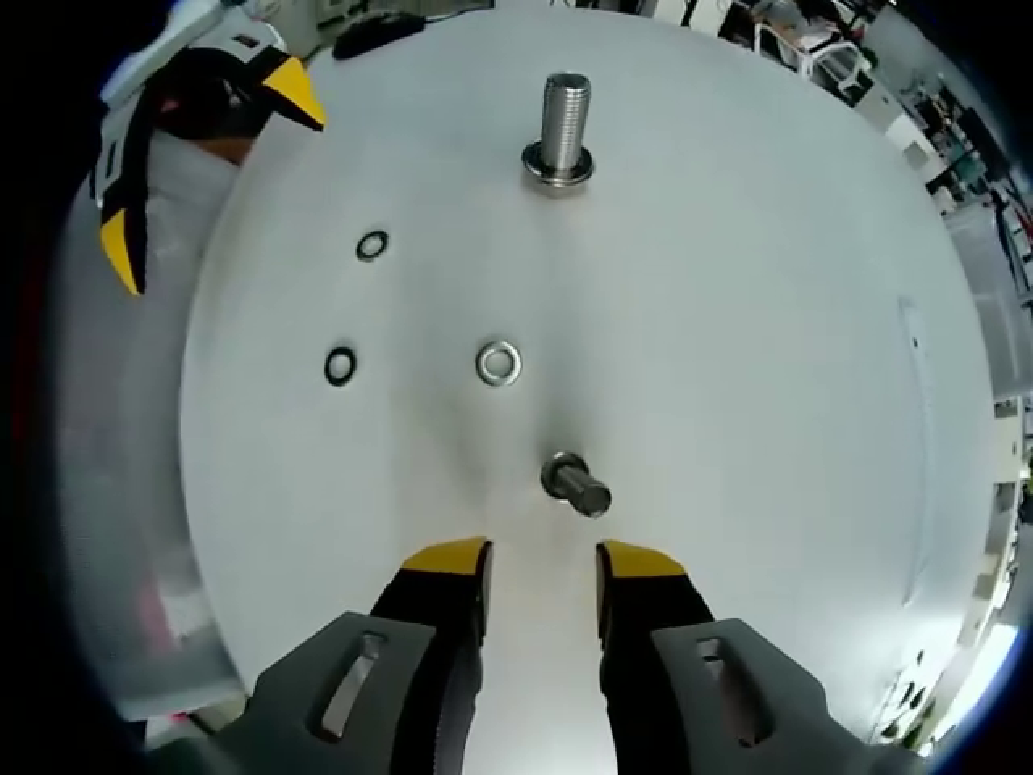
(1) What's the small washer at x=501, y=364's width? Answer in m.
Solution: Something like 0.019 m.
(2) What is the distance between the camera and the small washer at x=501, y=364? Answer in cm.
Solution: Its depth is about 14.2 cm.
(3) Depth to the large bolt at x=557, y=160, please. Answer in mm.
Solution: It's about 133 mm away.
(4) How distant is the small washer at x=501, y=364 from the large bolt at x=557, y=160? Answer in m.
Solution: About 0.100 m apart.
